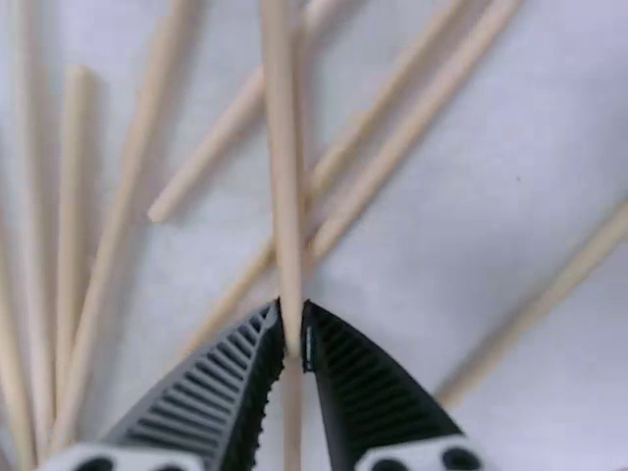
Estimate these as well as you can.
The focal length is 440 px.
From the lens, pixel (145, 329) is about 4.9 inches away.
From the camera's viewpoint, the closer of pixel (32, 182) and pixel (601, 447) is pixel (32, 182).
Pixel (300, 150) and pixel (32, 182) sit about 2.5 inches from each other.
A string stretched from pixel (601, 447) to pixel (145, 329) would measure 6.1 inches.
